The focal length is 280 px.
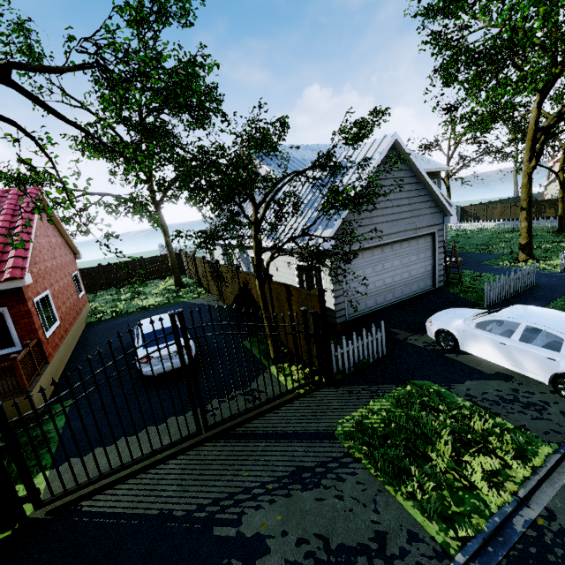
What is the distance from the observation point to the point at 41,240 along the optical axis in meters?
11.8

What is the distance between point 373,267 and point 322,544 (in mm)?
8361

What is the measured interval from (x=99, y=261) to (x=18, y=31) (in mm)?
62114

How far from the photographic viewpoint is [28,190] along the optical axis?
11.9 meters

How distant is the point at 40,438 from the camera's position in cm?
690

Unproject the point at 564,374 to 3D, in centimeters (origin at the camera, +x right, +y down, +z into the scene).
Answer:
(602, 197, 603)

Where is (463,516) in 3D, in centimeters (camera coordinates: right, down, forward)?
(271, 350, 421)

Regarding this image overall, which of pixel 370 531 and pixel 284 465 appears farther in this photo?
pixel 284 465

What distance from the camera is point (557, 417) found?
5719 millimetres

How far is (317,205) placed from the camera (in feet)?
35.2

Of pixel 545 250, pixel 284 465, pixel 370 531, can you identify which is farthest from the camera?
pixel 545 250

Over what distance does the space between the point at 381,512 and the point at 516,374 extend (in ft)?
17.1

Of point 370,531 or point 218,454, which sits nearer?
point 370,531

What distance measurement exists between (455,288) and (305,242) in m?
8.03

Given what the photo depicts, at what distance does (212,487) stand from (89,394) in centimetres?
570

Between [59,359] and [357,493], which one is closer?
[357,493]

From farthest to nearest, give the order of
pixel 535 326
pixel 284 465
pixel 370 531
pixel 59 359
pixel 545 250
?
pixel 545 250, pixel 59 359, pixel 535 326, pixel 284 465, pixel 370 531

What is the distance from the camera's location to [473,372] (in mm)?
7332

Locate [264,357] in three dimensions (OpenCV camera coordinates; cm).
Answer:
(-60, 249, 933)

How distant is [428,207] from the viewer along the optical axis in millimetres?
11422

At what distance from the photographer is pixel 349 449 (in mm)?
5531

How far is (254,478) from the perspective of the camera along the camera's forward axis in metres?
5.16

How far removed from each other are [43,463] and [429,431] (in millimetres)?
8207
